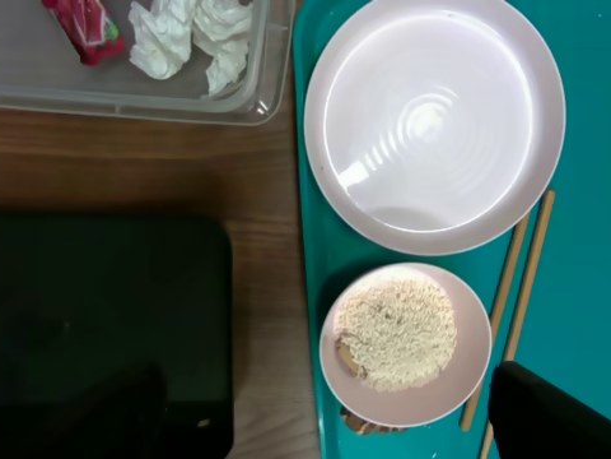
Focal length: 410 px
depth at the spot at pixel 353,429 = 31.5 centimeters
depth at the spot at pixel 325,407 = 32.8 centimeters
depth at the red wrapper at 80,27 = 25.9 centimeters
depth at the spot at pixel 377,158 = 30.1 centimeters
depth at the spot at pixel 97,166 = 30.7 centimeters
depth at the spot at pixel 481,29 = 28.0 centimeters
